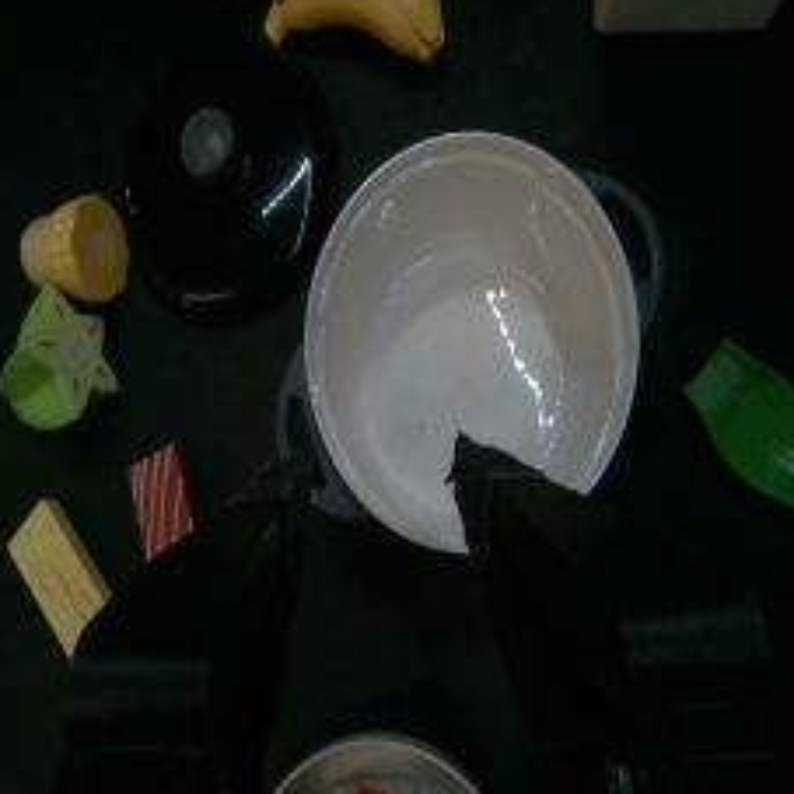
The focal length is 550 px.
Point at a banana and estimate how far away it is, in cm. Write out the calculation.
Pixel: (355, 1)
Edge pixels: (271, 10), (442, 10)
Apparent size = 442 - 271 = 171 px
Actual size ≈ 8.9 cm
Distance = focal length · actual size / apparent size = 550 · 8.9 / 171 = 28.6 cm
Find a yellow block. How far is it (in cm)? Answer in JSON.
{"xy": [54, 571], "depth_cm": 25.5}
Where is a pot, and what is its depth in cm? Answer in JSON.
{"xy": [466, 351], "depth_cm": 25.1}
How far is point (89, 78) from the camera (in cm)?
31.9
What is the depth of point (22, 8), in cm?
33.6
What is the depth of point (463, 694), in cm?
23.3
